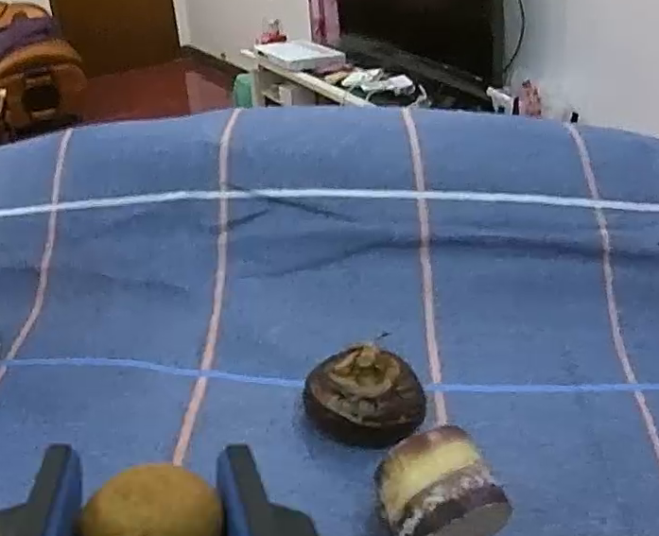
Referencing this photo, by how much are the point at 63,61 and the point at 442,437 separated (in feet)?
10.41

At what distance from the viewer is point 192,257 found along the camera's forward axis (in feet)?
0.84

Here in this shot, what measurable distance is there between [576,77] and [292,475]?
4.876 ft

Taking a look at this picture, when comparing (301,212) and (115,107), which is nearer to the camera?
(301,212)

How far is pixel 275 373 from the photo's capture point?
21.8 cm

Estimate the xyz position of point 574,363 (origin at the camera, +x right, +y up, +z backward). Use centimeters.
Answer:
(10.6, -3.6, -22.8)

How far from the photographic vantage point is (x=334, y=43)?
212.9 centimetres

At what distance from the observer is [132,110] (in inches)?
124.88

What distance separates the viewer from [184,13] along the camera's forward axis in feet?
12.93

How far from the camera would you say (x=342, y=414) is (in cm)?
18.5

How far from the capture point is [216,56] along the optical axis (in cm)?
363.5

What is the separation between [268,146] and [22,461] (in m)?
0.18

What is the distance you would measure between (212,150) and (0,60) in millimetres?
3210

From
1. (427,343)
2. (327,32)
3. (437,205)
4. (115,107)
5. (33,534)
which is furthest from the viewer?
(115,107)

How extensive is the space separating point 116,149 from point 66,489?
0.22 meters

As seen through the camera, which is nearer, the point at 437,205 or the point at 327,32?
the point at 437,205

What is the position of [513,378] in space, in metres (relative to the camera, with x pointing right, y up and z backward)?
(0.076, -0.041, -0.223)

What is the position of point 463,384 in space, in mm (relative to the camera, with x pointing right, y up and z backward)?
(54, -43, -220)

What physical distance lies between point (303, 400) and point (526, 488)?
85mm

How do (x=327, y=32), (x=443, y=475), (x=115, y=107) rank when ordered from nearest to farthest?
(x=443, y=475) → (x=327, y=32) → (x=115, y=107)

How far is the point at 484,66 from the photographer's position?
4.863ft

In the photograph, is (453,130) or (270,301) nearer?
(270,301)

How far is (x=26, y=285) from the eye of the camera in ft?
0.84
